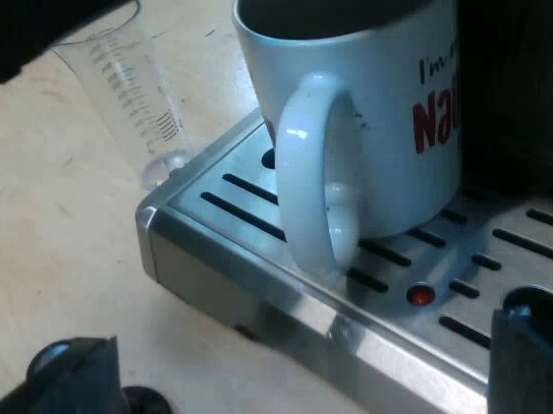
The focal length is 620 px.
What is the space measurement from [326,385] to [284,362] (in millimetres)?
24

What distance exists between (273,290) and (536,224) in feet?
0.361

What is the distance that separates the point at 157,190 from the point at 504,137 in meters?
0.173

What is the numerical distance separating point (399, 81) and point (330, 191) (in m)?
0.050

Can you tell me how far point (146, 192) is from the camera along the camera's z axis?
41.8 centimetres

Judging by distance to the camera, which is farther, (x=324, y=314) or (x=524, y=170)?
(x=524, y=170)

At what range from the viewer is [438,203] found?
0.261m

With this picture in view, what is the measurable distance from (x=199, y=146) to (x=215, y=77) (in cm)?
8.7

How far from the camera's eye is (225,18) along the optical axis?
57.1 cm

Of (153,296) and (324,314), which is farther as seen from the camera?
(153,296)

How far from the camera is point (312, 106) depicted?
0.200 meters

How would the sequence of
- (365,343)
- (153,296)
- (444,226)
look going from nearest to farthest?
(365,343), (444,226), (153,296)

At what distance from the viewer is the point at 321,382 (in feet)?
0.927

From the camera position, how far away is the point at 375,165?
9.22 inches

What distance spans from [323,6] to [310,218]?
98 millimetres

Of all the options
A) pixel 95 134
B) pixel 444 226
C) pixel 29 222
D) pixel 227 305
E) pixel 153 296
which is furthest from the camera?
pixel 95 134

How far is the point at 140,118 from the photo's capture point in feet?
1.256

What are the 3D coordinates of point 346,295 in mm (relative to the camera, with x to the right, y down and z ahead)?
(28, 35, 246)

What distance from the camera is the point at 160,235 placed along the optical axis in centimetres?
30.3

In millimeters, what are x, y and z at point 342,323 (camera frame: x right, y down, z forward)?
(26, 46, 240)

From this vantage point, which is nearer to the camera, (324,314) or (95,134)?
(324,314)

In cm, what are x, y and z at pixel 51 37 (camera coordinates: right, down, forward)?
(-6.4, -4.8, 18.3)

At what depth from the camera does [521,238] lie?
245 mm
